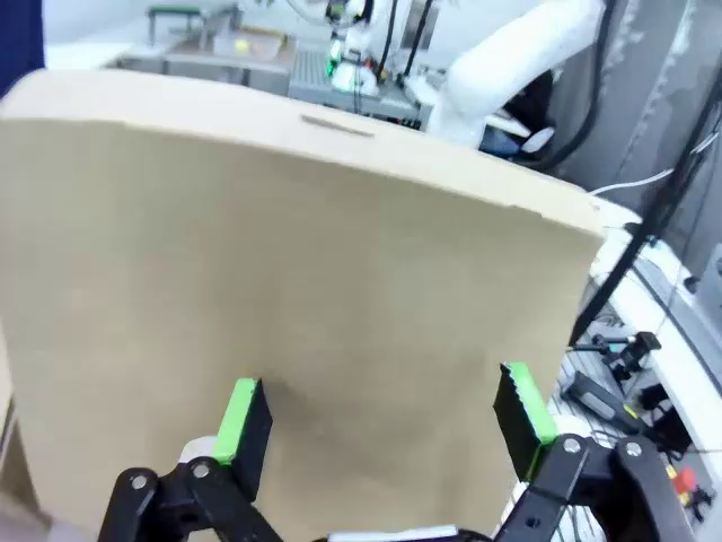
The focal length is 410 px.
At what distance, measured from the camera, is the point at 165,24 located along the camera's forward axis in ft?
5.598

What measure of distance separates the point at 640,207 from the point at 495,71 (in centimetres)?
263.3

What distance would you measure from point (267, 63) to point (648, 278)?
1546mm

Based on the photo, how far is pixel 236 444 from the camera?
0.103 meters

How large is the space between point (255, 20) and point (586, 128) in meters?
2.812

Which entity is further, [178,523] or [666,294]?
[666,294]

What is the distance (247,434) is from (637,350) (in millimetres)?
753

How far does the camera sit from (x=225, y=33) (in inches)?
61.94

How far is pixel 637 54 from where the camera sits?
2.028 meters

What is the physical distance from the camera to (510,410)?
4.81 inches

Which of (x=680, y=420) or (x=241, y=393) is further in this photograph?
(x=680, y=420)

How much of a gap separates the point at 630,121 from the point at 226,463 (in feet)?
10.286

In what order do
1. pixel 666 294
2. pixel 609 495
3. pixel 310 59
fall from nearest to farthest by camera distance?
1. pixel 609 495
2. pixel 666 294
3. pixel 310 59

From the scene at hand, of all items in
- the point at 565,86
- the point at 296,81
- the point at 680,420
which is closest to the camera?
the point at 680,420

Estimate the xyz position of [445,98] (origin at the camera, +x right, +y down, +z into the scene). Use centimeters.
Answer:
(15.6, -33.1, 70.2)

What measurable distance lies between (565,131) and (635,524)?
3.705m

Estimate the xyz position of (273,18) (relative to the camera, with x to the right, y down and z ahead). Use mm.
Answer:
(-643, -1900, 2552)

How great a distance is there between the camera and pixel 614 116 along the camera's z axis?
241.8 centimetres

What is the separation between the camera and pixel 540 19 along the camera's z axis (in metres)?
0.549

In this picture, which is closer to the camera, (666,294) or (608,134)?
(666,294)

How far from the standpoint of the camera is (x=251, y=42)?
153.9 centimetres

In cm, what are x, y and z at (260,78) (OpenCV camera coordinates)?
(-54.1, -106.3, 197.4)

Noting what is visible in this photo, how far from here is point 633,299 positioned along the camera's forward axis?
72.5 centimetres
